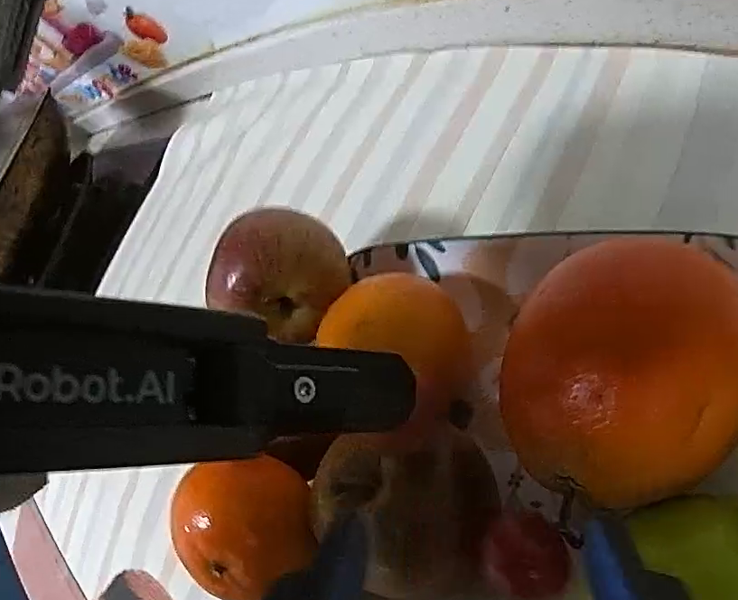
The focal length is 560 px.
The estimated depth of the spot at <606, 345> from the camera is 12.6 cm.
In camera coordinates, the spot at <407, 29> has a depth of 35.4 cm.
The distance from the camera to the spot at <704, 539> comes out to 10.8 cm.
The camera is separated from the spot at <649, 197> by 22.1 cm.
